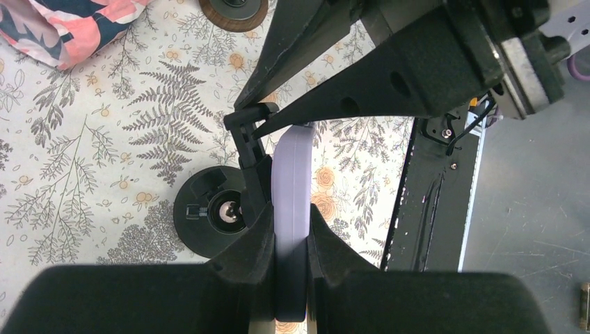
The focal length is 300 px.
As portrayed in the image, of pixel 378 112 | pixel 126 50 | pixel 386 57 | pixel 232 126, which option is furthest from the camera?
pixel 126 50

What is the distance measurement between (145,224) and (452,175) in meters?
0.44

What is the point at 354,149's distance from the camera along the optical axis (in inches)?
17.06

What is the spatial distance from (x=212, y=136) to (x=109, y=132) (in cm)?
11.7

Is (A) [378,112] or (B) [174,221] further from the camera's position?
(B) [174,221]

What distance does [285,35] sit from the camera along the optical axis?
10.8 centimetres

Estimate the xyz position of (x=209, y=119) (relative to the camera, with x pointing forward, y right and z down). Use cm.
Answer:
(38.2, -11.1, -6.5)

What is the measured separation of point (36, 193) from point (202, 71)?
9.13 inches

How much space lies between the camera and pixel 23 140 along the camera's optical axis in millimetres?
324

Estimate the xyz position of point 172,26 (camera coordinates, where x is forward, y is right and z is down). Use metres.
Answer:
(0.385, -0.160, -0.187)

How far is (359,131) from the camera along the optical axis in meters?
0.44

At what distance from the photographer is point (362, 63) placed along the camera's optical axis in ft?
0.29

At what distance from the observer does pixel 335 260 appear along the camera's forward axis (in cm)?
7.9

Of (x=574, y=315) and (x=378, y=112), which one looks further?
(x=574, y=315)

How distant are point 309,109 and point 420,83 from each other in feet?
0.20

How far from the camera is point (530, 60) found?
0.07 metres

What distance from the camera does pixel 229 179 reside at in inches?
14.29

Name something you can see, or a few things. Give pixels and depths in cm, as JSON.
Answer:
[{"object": "phone", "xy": [292, 168], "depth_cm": 10.0}]
